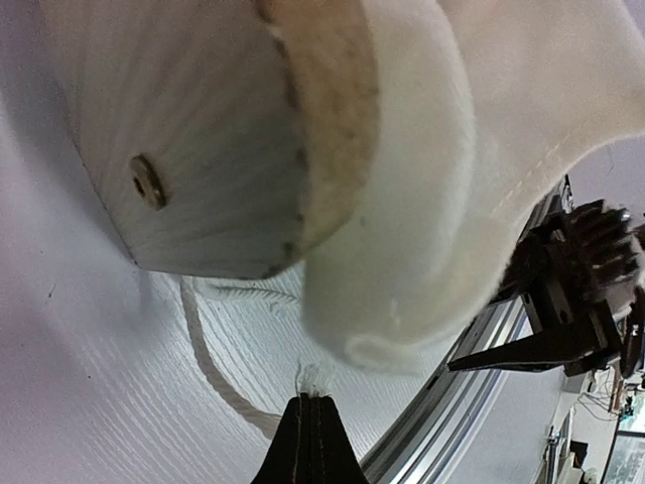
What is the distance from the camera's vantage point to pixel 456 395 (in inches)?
11.34

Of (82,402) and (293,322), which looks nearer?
(82,402)

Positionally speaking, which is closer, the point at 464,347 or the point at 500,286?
the point at 500,286

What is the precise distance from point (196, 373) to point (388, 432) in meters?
0.172

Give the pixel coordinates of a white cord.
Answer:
[203,349]

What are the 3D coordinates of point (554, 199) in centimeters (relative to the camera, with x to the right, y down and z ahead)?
(46.4, -7.1, 54.5)

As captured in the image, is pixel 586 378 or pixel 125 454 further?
pixel 586 378

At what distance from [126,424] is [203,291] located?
0.080m

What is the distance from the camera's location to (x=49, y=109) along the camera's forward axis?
0.401ft

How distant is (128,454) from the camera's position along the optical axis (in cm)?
13.1

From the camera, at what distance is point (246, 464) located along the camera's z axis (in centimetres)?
17.0

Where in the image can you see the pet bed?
[202, 131]

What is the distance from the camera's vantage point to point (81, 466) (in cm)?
11.5

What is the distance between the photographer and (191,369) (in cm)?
15.8

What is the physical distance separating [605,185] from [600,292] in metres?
0.619

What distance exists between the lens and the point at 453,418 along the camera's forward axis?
28.4cm

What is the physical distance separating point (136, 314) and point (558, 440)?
89.6cm

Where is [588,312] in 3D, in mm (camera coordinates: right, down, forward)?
(157, 43, 149)

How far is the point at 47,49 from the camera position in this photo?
4.65 inches
